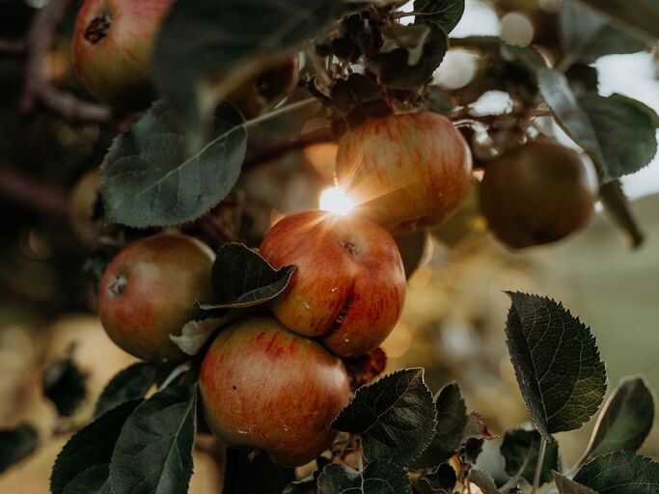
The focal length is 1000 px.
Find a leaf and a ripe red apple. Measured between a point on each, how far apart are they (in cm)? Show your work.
Leaf: at (554, 364), depth ≈ 46.9 cm
Ripe red apple: at (272, 391), depth ≈ 44.6 cm
Difference in the image plane ≈ 13.2 cm
Depth difference = 46.9 - 44.6 = 2.3 cm
Distance = √(difference in the image plane² + depth difference²) = √(13.2² + 2.3²) = 13.4 cm
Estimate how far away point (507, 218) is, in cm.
61.2
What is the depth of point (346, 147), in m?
0.493
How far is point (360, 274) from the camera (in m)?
0.456
